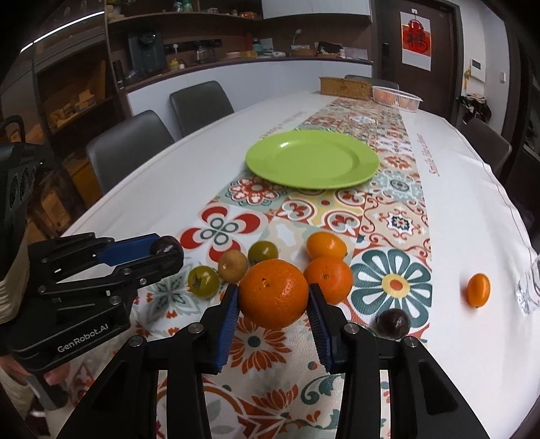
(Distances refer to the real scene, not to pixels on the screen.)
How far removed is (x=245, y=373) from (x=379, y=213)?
0.224 m

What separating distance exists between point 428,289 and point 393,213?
110 millimetres

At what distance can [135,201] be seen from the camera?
31.0 cm

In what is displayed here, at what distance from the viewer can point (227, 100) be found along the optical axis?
1.052 metres

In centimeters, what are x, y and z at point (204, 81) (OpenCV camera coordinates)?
(-41.1, -90.2, 95.8)

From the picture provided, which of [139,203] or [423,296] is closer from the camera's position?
[423,296]

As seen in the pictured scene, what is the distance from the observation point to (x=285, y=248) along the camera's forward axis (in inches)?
8.24

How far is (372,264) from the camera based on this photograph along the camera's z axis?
18.4 centimetres

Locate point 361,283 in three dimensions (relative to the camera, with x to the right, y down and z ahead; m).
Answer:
(0.080, 0.046, 0.172)

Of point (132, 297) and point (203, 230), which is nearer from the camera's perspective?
point (132, 297)

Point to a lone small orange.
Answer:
[478,289]

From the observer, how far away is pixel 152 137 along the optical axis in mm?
703

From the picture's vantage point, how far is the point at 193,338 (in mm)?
67

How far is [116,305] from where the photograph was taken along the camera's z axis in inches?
2.85

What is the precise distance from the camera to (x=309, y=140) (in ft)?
1.224

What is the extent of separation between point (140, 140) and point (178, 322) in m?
0.827

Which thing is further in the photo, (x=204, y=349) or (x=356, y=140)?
(x=356, y=140)

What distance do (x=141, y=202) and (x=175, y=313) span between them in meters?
0.232
